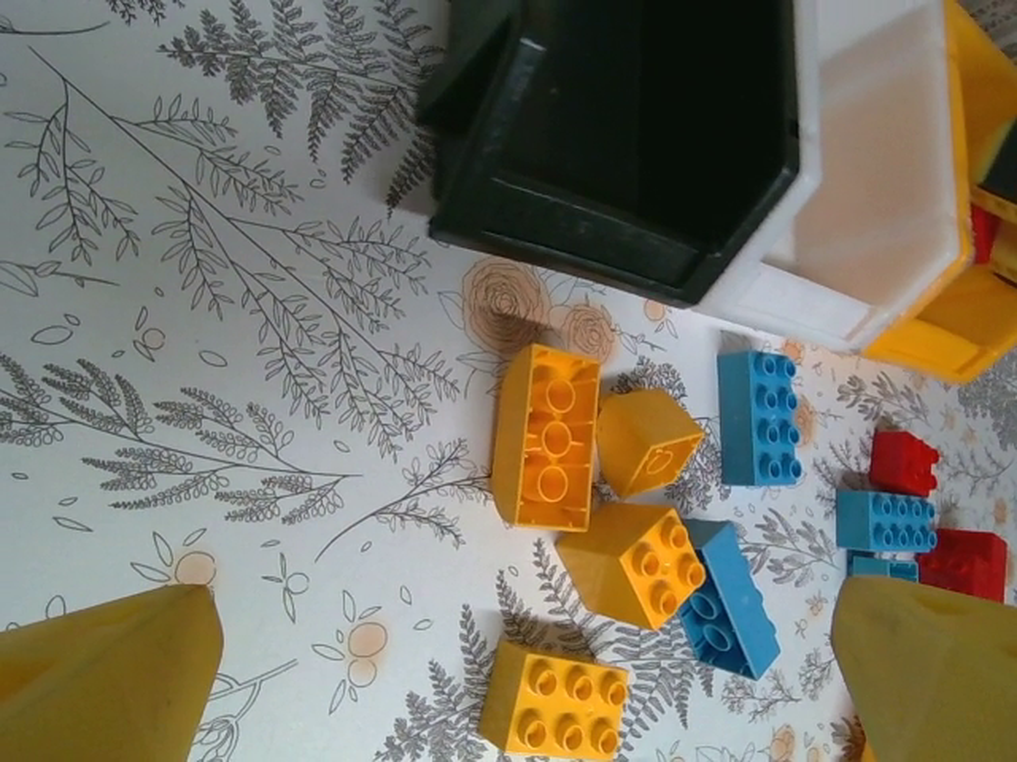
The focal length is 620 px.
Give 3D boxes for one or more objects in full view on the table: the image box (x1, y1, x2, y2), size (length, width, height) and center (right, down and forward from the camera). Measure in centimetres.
1. yellow toy brick: [556, 503, 706, 630], [3.5, 3.3, 4.3], [4.3, 6.8, 23.2] cm
2. yellow toy brick: [491, 344, 599, 532], [6.3, 3.5, 2.3], [1.1, 2.1, 23.0] cm

